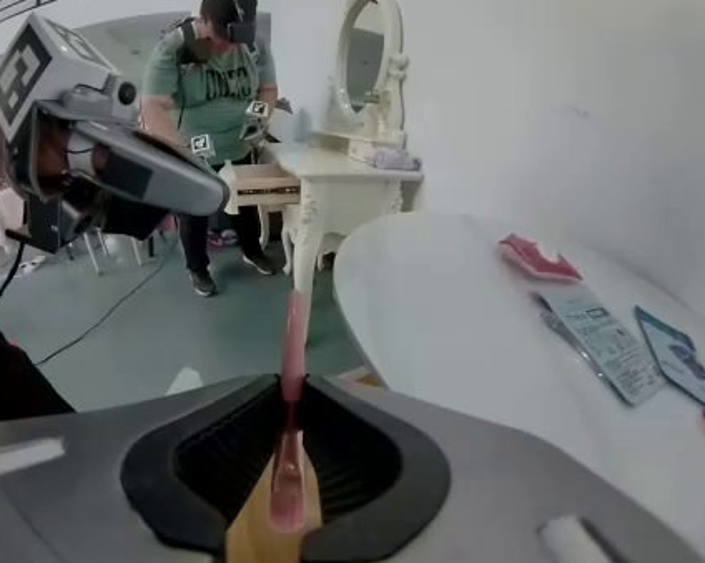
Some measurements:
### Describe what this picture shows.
A gripper holds a thin pink item near a white table with a few packets on it, while a person in a headset stands by a cream dressing table with an open drawer.

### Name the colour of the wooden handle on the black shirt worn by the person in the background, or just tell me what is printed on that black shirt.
The shirt is green, with dark lettering.

### So how far is the cream dressing table at pixel (x=338, y=183) from the thin pink stick at pixel (x=291, y=376)? A rough figure will do.
about 73 centimetres

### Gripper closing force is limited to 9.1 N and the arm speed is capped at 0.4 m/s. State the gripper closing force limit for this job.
9.1 N

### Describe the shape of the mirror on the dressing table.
The mirror is oval.

